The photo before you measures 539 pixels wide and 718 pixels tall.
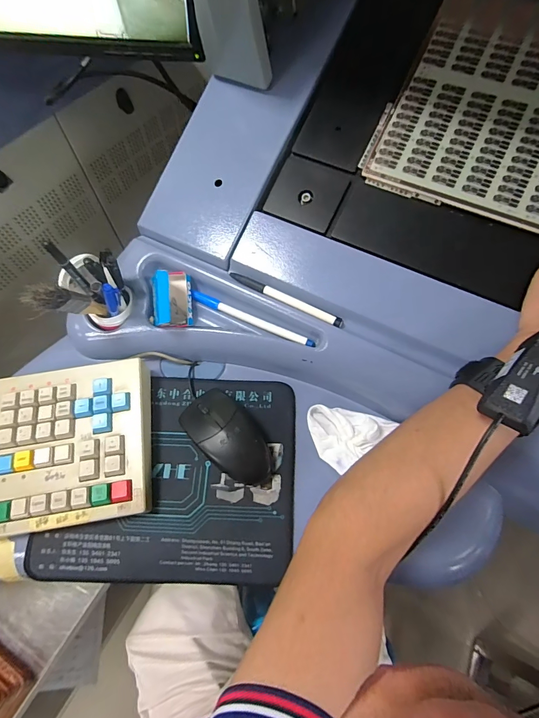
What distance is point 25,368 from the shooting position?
16.69 inches

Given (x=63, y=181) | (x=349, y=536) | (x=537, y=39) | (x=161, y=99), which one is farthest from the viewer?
(x=161, y=99)

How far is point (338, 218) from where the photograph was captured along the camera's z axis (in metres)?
0.37

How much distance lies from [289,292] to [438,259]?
0.505 feet

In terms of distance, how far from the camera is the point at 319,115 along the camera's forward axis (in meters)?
0.38

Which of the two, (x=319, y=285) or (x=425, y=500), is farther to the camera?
(x=319, y=285)

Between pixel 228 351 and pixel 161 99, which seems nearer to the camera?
pixel 228 351

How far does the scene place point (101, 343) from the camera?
0.41 metres

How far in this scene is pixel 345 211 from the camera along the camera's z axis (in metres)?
0.37

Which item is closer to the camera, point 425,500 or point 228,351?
point 425,500

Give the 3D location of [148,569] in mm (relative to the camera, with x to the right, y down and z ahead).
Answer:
(-115, 200, 327)

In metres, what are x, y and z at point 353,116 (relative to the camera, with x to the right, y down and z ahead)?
(0.091, -0.264, 0.375)

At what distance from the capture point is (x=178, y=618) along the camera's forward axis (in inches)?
18.88

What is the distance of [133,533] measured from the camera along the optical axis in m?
0.34

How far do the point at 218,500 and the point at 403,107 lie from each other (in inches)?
17.68

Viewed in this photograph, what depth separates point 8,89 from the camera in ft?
1.78

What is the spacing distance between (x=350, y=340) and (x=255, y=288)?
117mm

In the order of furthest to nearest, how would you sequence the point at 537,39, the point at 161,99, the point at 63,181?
1. the point at 161,99
2. the point at 63,181
3. the point at 537,39

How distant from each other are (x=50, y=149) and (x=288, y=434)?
742 mm

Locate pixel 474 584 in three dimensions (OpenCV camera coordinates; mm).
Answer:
(572, 631, 960)

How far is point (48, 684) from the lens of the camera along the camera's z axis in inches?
20.11

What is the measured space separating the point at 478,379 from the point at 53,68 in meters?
0.76

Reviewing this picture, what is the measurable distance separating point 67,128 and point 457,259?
782 millimetres
